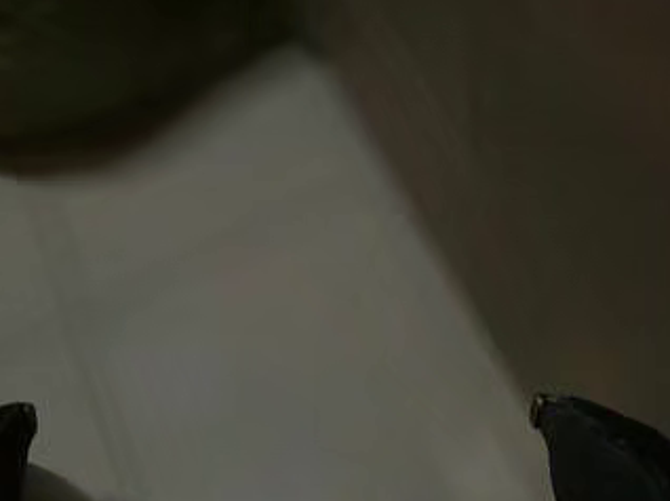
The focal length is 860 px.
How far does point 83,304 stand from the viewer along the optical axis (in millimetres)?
979

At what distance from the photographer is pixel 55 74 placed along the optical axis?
0.916m

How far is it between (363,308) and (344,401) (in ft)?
0.336

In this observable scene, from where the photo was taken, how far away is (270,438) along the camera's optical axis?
0.867 m

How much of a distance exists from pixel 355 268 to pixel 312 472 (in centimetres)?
22.5

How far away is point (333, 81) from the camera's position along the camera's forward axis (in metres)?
0.985

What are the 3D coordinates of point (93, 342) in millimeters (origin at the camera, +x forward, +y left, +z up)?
(948, 275, -104)

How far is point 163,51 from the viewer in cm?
97.1

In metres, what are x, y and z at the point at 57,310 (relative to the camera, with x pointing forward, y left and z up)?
(0.978, 0.327, -0.070)

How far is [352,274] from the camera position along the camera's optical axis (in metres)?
0.933

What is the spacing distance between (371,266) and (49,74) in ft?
1.335

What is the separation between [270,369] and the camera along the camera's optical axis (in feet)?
2.956

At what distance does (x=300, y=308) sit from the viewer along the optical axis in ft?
3.054

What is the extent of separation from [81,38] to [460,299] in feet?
1.583

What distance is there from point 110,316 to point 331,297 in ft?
0.845

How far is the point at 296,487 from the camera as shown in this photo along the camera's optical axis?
835mm

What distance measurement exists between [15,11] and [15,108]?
4.77 inches

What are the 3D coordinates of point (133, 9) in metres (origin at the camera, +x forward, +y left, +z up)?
(0.919, 0.218, 0.261)
